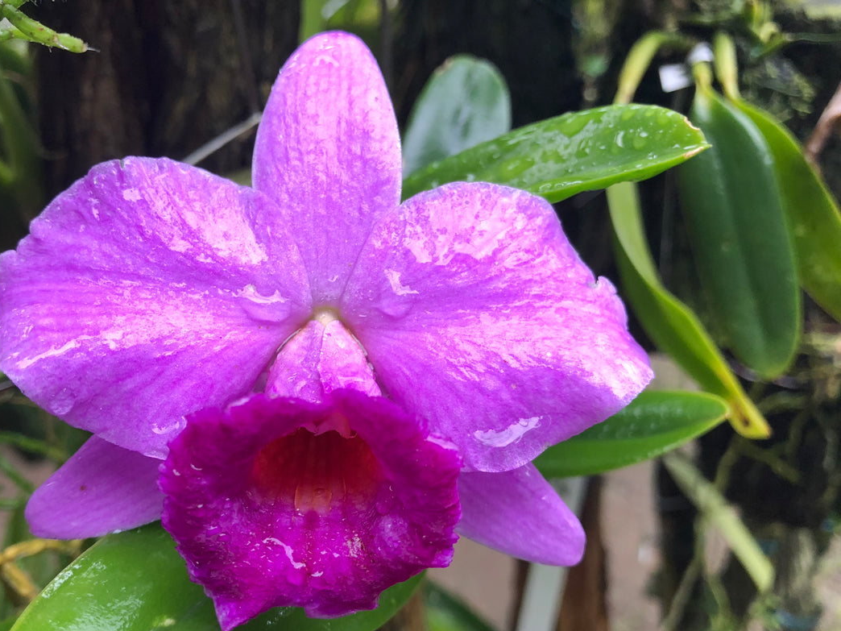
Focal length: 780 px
So how far is the white plastic tag at (541,606) from the ruffled lip margin at (299,520)?
[A] 5.3 cm
[B] 3.2 cm
[C] 14.1 cm
[D] 8.6 cm
[C] 14.1 cm
open gripper how much for the ruffled lip margin at (299,520)?
[A] 4.3 cm
[B] 18.6 cm
[C] 38.5 cm
[D] 9.0 cm
[A] 4.3 cm
Compare the white plastic tag at (541,606) with the green leaf at (573,153): which one is closer to the camera?
[A] the green leaf
[B] the white plastic tag
[A] the green leaf
